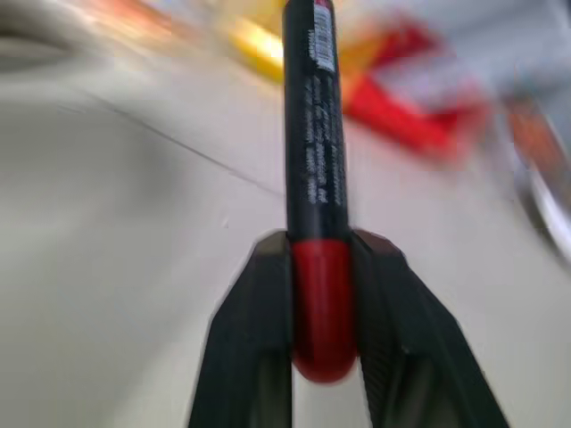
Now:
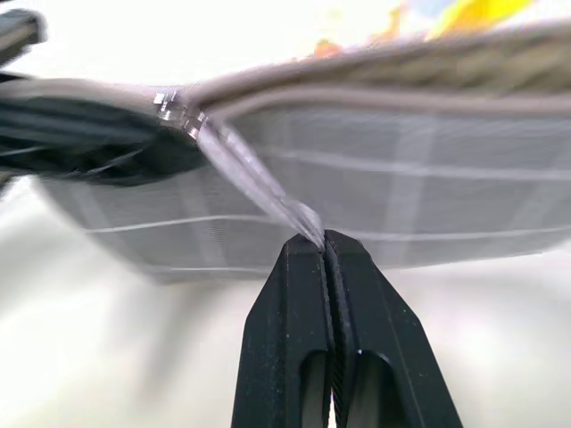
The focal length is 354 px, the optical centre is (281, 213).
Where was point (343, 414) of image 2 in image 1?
on the gripper
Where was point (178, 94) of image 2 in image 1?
out of view
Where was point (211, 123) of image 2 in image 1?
out of view
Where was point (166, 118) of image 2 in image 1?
out of view
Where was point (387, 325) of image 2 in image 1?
on the gripper
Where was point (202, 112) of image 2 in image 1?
out of view
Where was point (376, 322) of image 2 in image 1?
on the gripper
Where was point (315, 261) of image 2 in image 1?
on the gripper
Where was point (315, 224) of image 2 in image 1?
moved
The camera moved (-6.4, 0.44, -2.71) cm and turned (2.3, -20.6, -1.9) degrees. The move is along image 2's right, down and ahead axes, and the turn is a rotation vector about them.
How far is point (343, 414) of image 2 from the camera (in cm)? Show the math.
Match in image 1: it moves with the camera, so can't triangulate
Estimated depth ≈ 6.5 cm
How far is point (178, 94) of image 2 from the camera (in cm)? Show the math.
Match in image 1: out of view, so can't triangulate
Estimated depth ≈ 8.8 cm
